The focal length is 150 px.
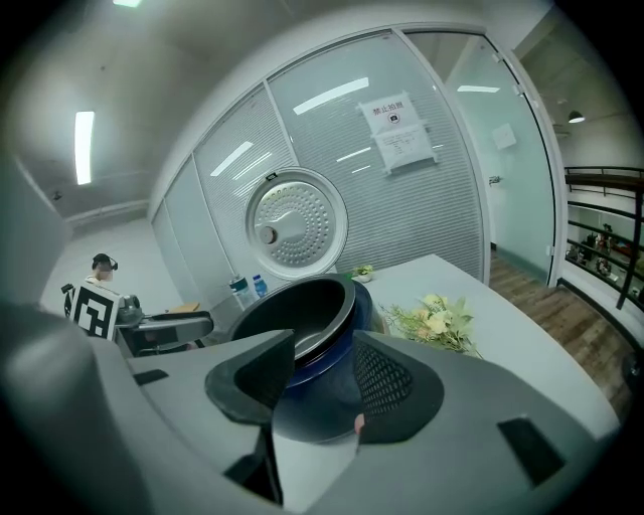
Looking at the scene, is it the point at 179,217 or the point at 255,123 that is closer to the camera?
the point at 255,123

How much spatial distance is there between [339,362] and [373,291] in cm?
51.0

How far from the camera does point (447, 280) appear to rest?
0.458 meters

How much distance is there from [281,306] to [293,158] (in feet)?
3.321

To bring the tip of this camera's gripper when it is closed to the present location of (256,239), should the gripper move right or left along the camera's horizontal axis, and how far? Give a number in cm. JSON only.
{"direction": "left", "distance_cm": 16.3}

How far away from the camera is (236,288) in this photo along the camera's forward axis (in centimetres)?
54.9

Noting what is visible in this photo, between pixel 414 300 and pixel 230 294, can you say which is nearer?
pixel 414 300

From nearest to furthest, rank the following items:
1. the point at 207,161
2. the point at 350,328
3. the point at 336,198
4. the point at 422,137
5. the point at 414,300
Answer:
the point at 350,328 < the point at 336,198 < the point at 414,300 < the point at 422,137 < the point at 207,161

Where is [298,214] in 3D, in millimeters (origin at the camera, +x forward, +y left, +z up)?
(347, 51, 96)

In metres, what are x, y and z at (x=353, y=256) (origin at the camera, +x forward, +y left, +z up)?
(1.063, -0.235, -0.008)

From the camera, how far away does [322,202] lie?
328 millimetres

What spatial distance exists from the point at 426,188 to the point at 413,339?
0.906 m

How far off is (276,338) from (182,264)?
277.8 cm

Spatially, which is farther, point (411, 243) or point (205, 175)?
point (205, 175)

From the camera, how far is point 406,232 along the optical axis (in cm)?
91.0

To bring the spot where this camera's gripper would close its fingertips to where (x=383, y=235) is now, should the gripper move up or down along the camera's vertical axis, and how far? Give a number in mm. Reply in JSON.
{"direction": "up", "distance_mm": 185}

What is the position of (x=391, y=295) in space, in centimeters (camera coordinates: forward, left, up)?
(52.3, -26.3, -14.5)

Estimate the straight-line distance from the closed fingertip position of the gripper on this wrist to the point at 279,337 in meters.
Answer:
0.025

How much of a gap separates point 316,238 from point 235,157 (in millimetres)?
1306

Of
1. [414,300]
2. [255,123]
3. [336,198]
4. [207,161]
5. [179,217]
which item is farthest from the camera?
[179,217]

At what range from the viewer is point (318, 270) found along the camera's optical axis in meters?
0.355

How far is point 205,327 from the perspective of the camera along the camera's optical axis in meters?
0.166

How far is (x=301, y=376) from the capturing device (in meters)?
0.128

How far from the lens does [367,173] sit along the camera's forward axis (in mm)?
861

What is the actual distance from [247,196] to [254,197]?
0.995 metres

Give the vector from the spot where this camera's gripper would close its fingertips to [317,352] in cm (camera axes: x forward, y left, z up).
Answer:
(4.3, -0.4, -5.2)

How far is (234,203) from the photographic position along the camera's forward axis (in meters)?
1.229
